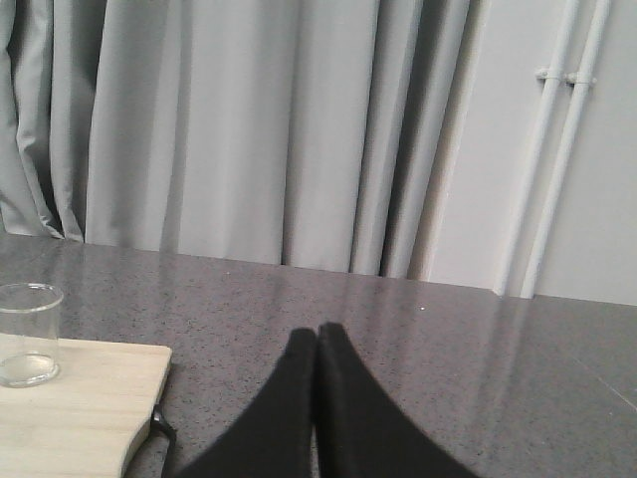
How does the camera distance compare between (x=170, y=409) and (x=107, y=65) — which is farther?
(x=107, y=65)

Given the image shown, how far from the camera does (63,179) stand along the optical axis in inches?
27.38

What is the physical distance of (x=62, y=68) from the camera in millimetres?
657

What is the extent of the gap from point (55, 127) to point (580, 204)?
0.81 m

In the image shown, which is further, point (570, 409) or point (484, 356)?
point (484, 356)

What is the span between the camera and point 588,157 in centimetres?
78.6

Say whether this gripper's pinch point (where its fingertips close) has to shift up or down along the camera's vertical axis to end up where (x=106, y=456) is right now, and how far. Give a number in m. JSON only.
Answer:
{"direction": "down", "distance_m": 0.106}

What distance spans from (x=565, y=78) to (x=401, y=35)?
0.26 metres

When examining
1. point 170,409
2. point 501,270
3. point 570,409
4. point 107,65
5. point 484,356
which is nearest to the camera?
point 170,409

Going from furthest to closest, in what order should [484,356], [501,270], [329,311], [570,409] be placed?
[501,270] > [329,311] > [484,356] > [570,409]

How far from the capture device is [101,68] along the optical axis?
675 millimetres

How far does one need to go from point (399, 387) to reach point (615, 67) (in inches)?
24.44

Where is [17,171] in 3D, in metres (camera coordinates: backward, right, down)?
(-0.687, -0.425, -0.079)

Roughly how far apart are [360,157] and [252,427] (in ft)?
2.25

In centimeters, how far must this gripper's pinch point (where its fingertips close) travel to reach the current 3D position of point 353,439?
4.7

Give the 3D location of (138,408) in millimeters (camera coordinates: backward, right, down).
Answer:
(-348, -130, 128)

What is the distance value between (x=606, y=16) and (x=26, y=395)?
84.4 cm

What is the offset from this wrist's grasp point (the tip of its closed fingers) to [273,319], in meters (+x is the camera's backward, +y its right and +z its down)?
(-0.456, -0.058, 0.075)

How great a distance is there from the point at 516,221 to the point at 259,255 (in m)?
0.41

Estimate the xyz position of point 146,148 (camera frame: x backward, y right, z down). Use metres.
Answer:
(-0.737, -0.263, -0.119)

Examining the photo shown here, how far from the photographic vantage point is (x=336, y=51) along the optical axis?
71.3cm

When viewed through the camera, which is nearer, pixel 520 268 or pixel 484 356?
pixel 484 356

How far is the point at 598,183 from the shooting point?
798 millimetres

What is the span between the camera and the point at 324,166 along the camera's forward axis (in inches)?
29.57

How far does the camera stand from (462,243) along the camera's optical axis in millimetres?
796

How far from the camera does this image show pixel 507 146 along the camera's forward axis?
0.77 metres

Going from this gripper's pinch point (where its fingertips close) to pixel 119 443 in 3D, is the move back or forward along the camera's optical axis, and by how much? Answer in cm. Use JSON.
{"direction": "forward", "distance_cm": 19.4}
